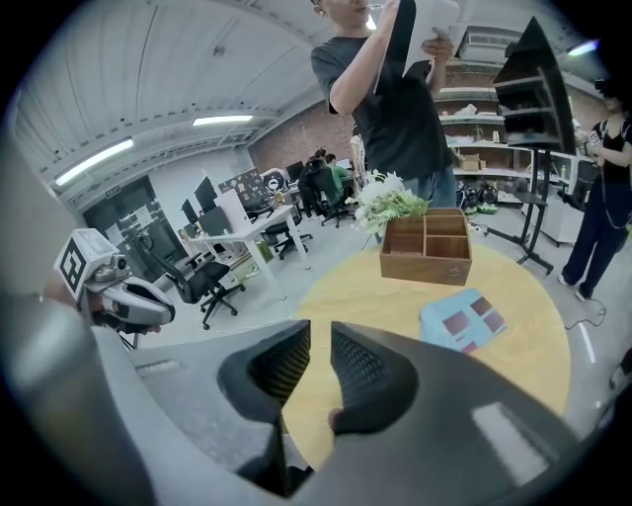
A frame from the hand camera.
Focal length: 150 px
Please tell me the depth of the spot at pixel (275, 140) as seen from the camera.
358.6 centimetres

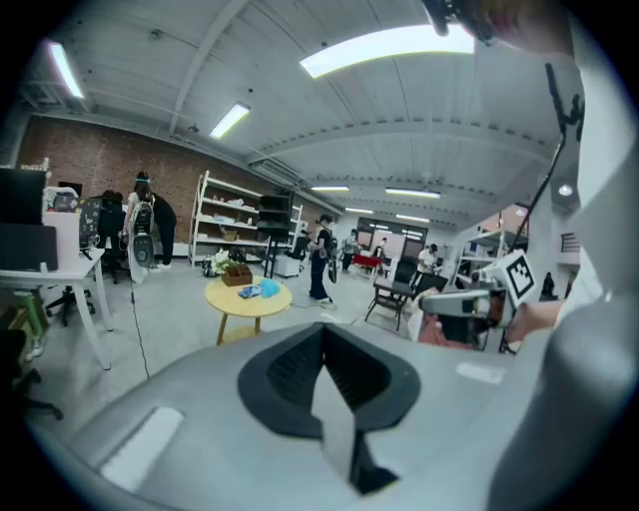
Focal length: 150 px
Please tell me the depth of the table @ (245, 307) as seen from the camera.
77.3 centimetres

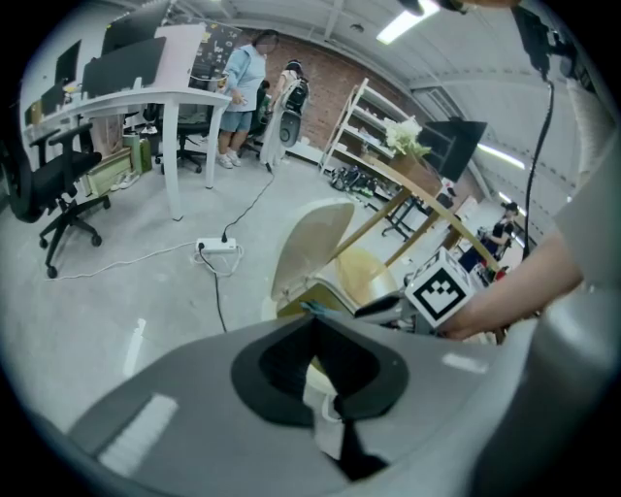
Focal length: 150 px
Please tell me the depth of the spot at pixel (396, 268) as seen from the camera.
137.3 centimetres

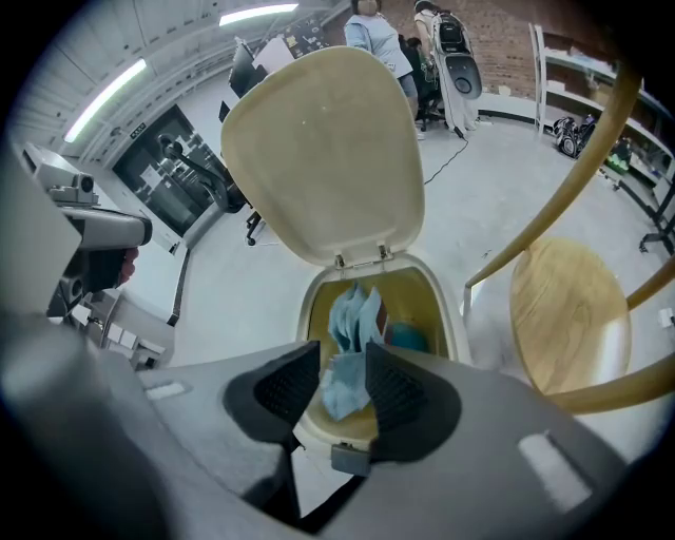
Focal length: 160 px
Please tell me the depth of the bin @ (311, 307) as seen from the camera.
24.0 centimetres

